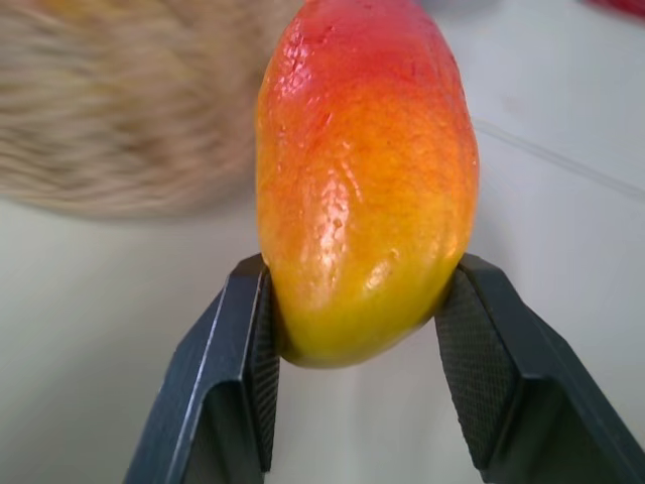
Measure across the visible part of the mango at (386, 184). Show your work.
Real size ≈ 4.5 cm
Edge pixels: (256, 184), (478, 184)
Size in pixels = 478 - 256 = 222 px
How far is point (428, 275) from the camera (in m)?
0.072
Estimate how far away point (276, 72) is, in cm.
8.6
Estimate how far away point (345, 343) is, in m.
0.071
